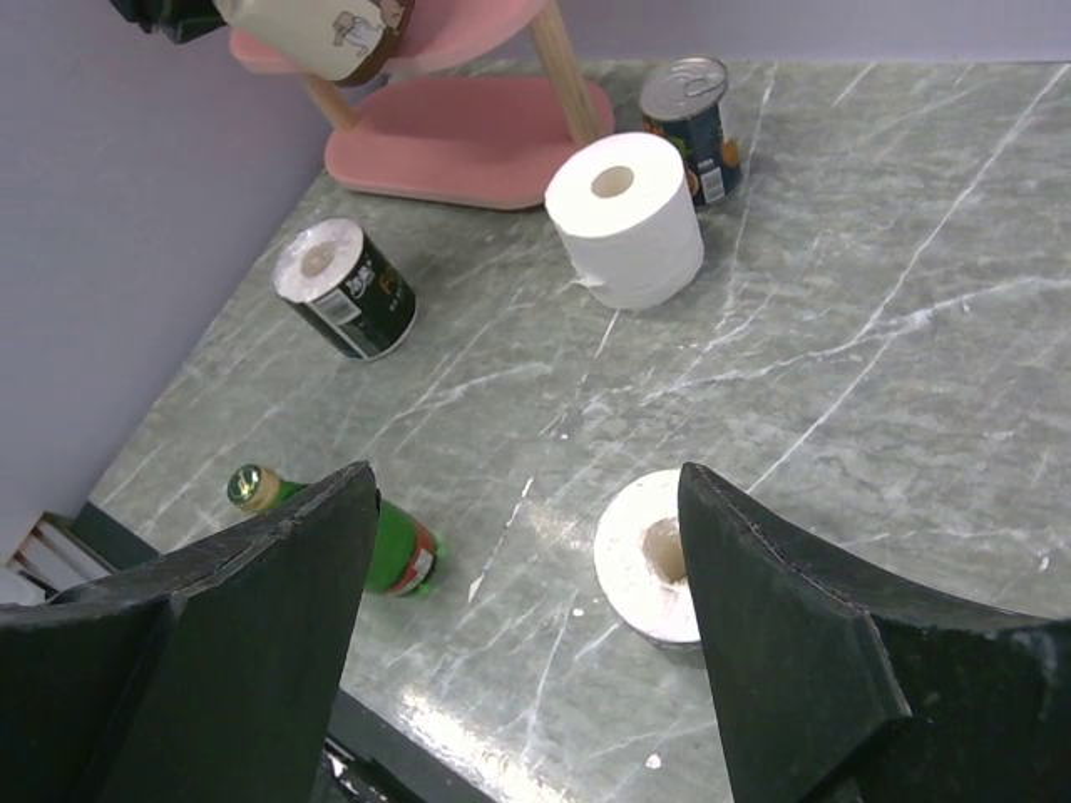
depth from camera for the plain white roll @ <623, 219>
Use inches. Close to 19.6 inches.
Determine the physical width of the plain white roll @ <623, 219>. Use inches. About 4.0 inches, judging by the image.
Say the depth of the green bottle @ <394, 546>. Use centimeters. Estimated at 47.8 centimeters.
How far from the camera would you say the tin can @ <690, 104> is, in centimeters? Somewhere near 52.2 centimeters.
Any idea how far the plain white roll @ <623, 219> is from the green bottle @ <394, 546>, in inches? About 11.7 inches.
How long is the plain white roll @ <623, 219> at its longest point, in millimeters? My estimate is 145 millimeters.
